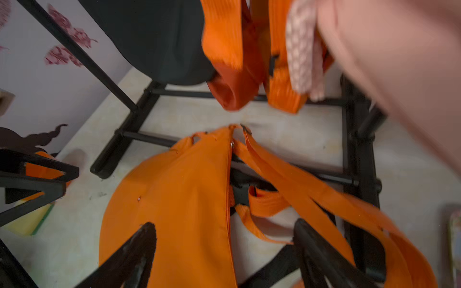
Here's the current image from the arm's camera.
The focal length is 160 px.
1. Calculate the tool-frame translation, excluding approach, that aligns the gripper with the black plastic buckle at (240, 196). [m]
0.027 m to the right / 0.129 m down
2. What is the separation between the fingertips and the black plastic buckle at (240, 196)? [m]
0.202 m
